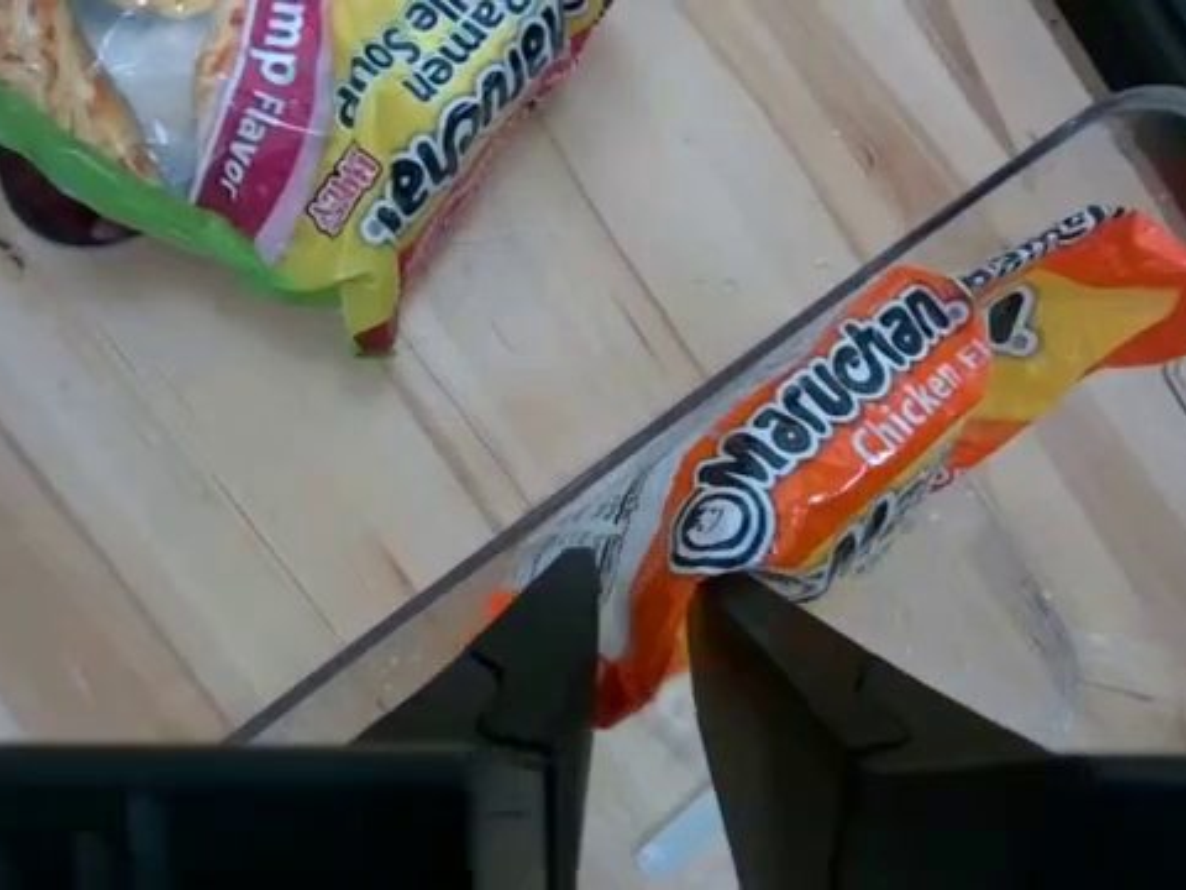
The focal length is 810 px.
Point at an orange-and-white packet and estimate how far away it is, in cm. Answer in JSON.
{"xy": [772, 493], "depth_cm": 10.4}
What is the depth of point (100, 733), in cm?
18.4
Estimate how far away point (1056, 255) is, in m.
0.131
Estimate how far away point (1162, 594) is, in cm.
25.6
